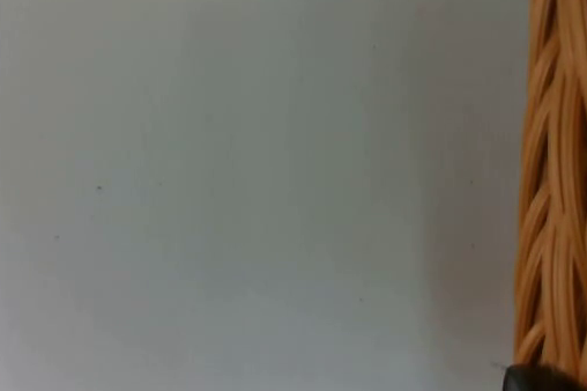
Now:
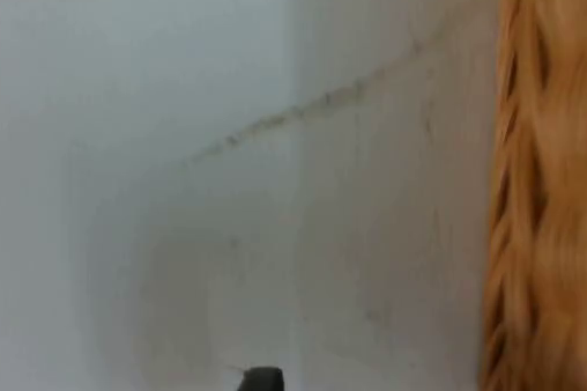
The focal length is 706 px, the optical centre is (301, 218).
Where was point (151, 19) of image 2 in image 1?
out of view
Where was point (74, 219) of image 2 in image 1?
out of view
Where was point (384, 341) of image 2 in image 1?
out of view
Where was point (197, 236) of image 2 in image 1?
out of view
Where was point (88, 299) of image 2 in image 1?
out of view
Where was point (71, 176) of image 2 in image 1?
out of view
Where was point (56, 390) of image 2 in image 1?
out of view
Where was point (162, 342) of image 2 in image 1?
out of view
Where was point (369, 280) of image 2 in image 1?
out of view
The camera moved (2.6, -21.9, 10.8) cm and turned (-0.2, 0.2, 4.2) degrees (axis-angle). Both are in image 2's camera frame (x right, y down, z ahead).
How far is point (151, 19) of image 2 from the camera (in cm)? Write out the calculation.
In image 1: out of view, so can't triangulate
Depth ~ 13.5 cm
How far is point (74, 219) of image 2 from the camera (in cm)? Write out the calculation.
In image 1: out of view, so can't triangulate
Depth ~ 13.2 cm
